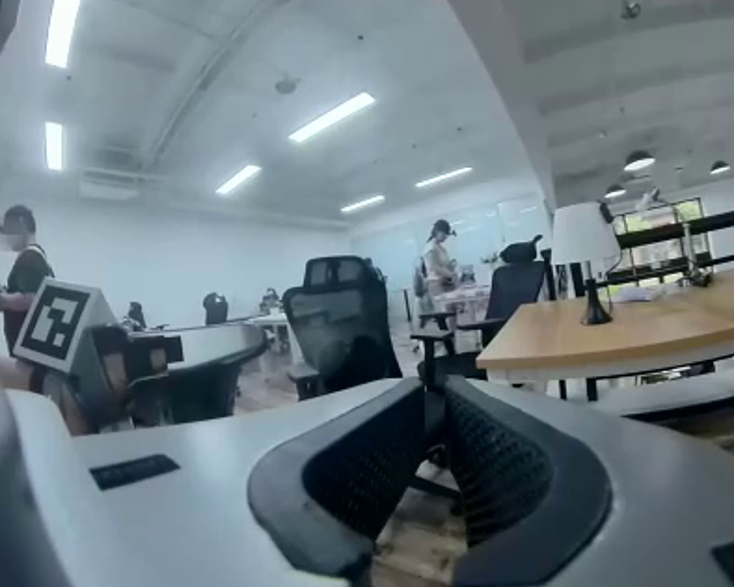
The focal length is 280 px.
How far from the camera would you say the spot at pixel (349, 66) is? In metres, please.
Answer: 2.85
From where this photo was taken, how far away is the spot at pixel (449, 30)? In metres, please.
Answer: 2.24
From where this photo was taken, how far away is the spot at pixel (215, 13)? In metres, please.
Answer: 1.72
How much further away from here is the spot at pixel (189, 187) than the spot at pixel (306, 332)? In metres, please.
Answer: 4.11
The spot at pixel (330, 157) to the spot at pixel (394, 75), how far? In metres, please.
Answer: 2.54
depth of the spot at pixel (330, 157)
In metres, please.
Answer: 5.35
